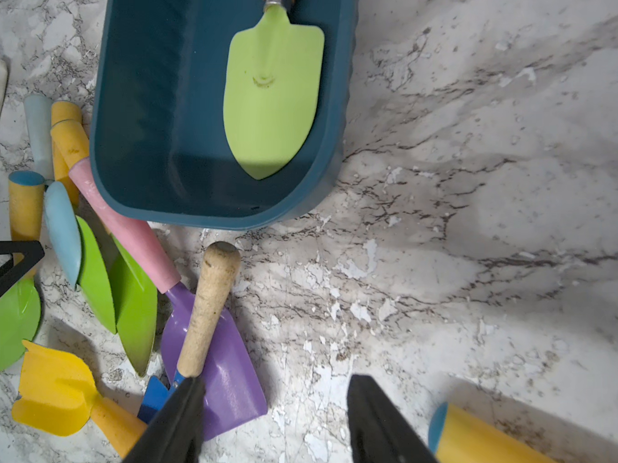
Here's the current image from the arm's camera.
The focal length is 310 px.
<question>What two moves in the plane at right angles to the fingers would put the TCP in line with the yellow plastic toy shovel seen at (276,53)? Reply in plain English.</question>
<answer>0.4 cm to the right and 9.1 cm up in the tool frame.</answer>
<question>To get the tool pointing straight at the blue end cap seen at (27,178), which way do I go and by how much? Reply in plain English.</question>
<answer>Needs 21.0 cm to the left and 0.2 cm up to point at the blue end cap seen at (27,178).</answer>
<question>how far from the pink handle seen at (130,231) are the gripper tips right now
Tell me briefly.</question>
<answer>15.0 cm away.</answer>
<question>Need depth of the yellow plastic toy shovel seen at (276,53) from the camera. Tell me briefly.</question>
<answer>Looks like 20.4 cm.</answer>
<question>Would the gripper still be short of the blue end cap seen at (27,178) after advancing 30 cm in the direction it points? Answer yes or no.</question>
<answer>No</answer>
